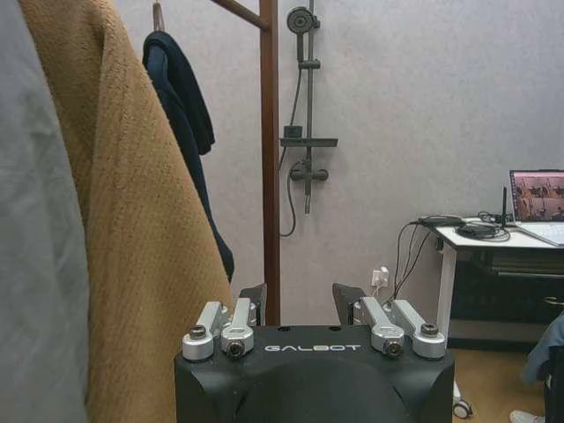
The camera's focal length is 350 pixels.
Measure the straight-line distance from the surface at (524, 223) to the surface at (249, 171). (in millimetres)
approx 1303 millimetres
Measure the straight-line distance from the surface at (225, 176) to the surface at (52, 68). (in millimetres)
approx 1660 millimetres
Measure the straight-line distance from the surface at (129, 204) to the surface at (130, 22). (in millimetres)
approx 1922 millimetres
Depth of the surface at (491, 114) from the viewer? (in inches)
Approximately 66.1 inches.
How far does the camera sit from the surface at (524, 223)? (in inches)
About 58.2 inches from the camera.
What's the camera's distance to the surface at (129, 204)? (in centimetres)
24.5 centimetres, roughly.
